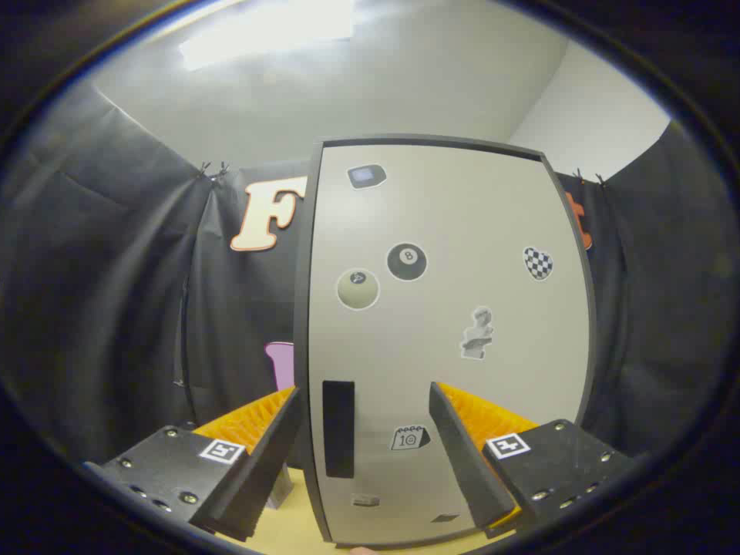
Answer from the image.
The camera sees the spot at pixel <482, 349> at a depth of 23.6cm.
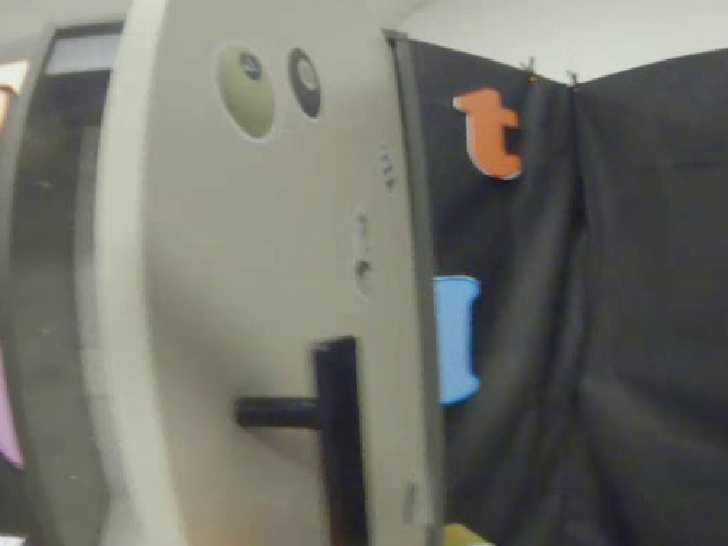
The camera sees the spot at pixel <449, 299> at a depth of 99.0cm.
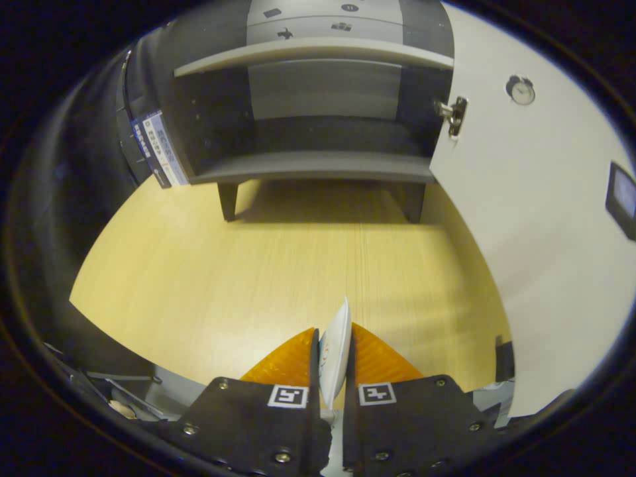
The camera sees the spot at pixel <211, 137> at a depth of 29.0cm.
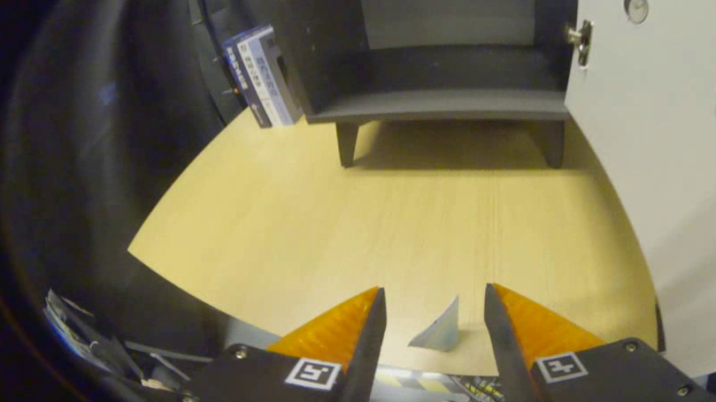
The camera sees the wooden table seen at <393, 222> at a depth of 39.0cm.
